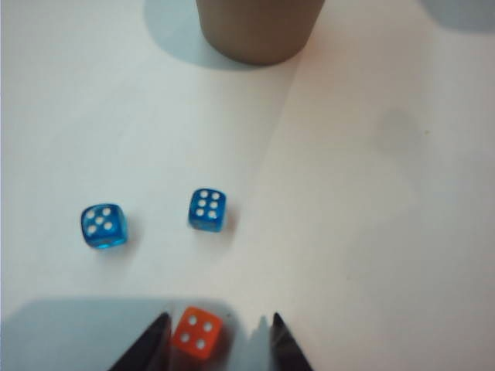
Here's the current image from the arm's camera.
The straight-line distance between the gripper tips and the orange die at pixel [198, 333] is 1 cm.
